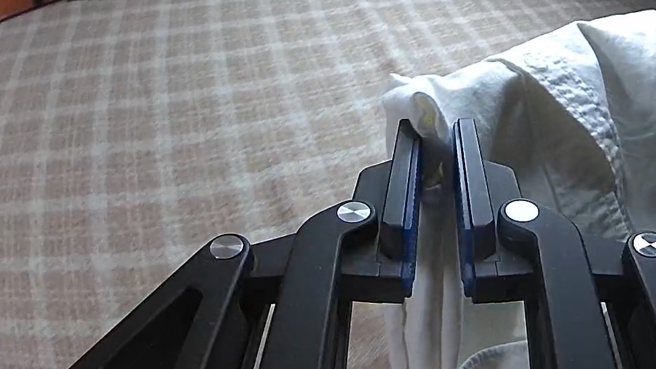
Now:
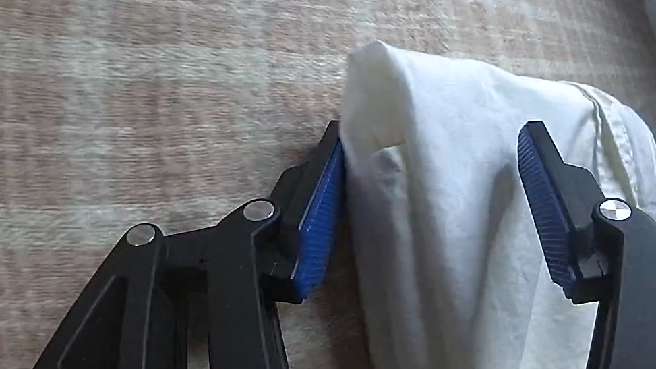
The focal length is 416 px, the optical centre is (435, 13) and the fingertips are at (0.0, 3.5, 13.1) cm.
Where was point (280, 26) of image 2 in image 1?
[325, 143]
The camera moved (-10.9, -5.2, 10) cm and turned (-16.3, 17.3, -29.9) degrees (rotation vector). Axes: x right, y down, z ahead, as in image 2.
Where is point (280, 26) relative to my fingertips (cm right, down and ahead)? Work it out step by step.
Match in image 1: (325, 143)
Lens distortion: too large to triangulate
Estimated depth: about 12.7 cm
Right of the camera: about -5.0 cm
Down from the camera: about 0.4 cm
From the fingertips = (right, down, depth) - fingertips = (-5.0, 0.4, 12.7) - (0.0, 3.5, 13.1) = (-5.0, -3.1, -0.4) cm
Between the fingers? no
